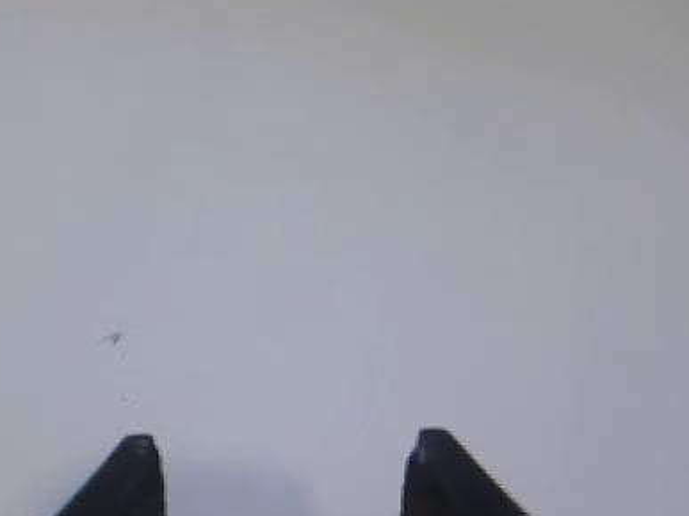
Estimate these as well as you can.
Give the depth of point (305, 264) relative to the camera. Measure in millimeters.
375 mm.
Report the depth value at point (624, 221). Measure in millimeters.
397 mm.
Please report the distance between the lens and point (303, 104). Measure in millimeters.
Maybe 426 mm.
Give the depth of point (264, 349) relative to the camera. Measure in millimeters.
The camera is 351 mm from point (264, 349).
Please tell me the depth of point (125, 289) as seen from the camera. Measure in millimeters.
Close to 363 mm.
